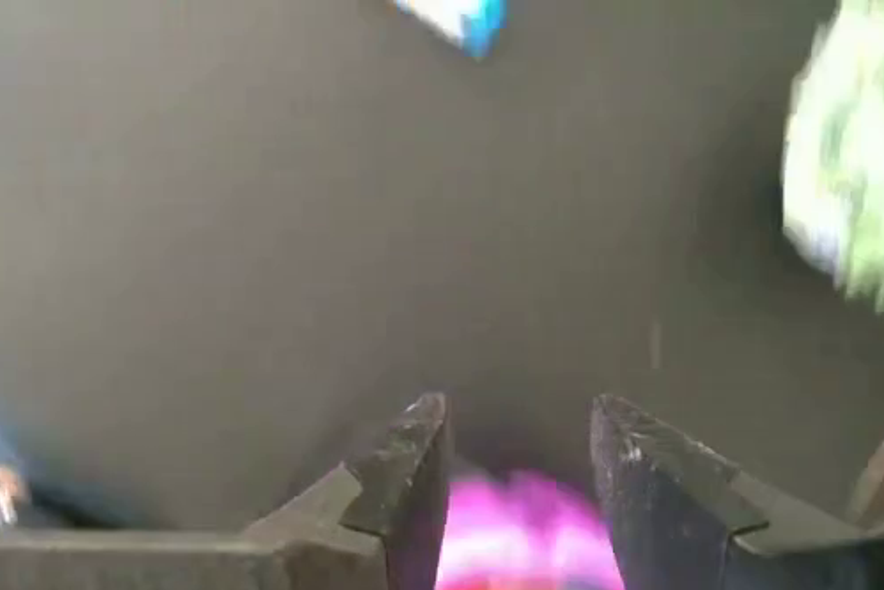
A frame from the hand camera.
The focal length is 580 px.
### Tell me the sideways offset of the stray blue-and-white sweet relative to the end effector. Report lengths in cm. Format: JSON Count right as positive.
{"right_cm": -1.7}

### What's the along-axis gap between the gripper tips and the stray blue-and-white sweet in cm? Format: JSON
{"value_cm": 26.7}

